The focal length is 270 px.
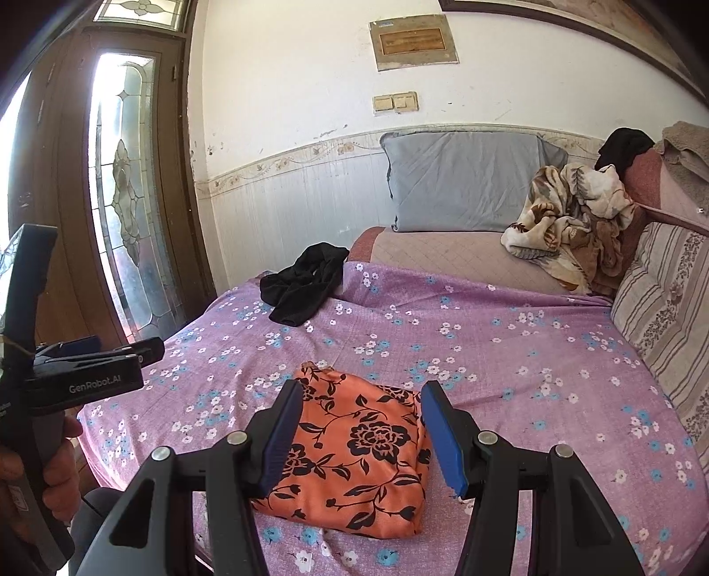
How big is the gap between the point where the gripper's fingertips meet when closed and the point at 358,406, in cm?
26.8

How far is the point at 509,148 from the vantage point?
2.222 feet

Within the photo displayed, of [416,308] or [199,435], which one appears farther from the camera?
[416,308]

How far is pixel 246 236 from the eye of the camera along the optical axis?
4.071ft

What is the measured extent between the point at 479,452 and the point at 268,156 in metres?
1.294

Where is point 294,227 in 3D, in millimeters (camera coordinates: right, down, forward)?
(-288, -375, 1141)

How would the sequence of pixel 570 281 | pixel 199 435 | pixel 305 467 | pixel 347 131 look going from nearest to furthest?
pixel 305 467, pixel 199 435, pixel 570 281, pixel 347 131

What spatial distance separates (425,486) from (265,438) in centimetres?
24.2

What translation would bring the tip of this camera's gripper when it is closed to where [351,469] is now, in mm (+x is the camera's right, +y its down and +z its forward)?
(-10, 139, 140)

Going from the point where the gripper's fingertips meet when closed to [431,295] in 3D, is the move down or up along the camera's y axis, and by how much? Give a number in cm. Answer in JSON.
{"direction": "up", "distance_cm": 8.3}

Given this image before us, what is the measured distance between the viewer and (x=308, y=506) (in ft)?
0.726

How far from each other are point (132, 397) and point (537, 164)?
4.360 feet

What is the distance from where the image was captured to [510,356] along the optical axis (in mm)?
498

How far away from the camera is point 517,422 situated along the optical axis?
343 mm

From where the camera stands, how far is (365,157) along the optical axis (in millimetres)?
924

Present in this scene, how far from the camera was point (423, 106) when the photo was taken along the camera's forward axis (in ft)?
2.552

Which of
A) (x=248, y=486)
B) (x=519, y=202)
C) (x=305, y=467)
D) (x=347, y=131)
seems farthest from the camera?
(x=347, y=131)

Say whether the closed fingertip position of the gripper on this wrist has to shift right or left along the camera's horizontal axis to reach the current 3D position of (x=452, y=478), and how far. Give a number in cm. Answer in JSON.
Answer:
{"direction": "right", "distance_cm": 3.0}

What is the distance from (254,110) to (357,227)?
0.783 m

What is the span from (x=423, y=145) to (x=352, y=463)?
908 mm

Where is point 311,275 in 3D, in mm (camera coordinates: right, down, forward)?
(-162, -125, 911)

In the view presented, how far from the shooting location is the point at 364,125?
0.874m

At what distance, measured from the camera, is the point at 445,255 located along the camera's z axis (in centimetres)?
74.2

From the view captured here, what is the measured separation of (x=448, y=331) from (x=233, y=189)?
118.3cm

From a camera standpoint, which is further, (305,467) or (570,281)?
(570,281)

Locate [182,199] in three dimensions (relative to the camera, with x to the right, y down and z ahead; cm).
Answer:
(-87.7, -55.8, 105.5)

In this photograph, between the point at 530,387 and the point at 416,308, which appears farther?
the point at 416,308
